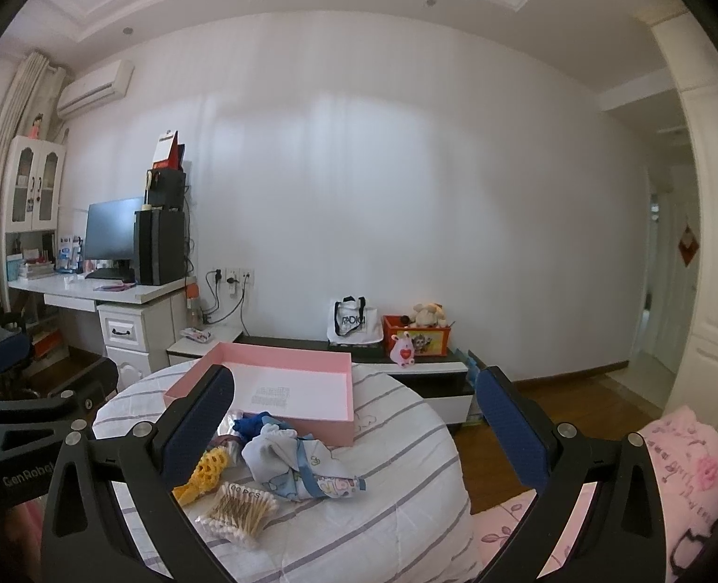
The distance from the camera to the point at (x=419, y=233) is 1.63 metres.
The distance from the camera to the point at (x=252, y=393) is 0.49 metres.
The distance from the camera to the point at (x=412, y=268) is 1.67 metres.
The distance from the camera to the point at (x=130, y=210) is 1.35 metres.
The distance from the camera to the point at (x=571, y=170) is 1.58 metres.
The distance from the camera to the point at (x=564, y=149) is 1.55 metres.
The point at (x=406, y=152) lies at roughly 1.53 metres from the camera.
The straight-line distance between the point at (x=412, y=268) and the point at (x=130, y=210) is 1.82 metres.
